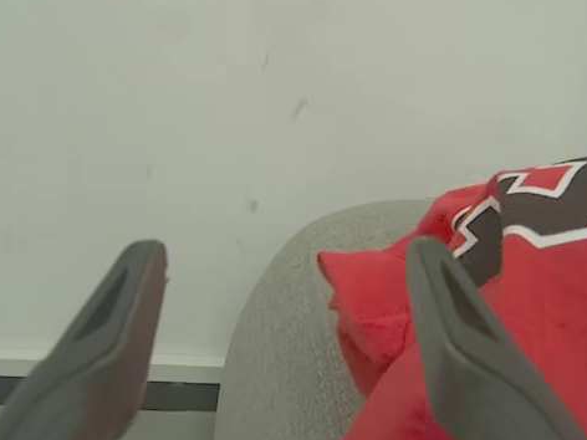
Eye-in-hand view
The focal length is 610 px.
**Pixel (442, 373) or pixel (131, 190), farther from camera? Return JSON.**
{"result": "pixel (131, 190)"}

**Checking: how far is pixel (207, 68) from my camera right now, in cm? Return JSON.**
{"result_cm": 46.2}

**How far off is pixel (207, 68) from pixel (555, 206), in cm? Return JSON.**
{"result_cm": 35.3}

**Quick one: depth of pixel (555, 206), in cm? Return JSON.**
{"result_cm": 15.5}

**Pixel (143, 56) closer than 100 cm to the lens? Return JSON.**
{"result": true}

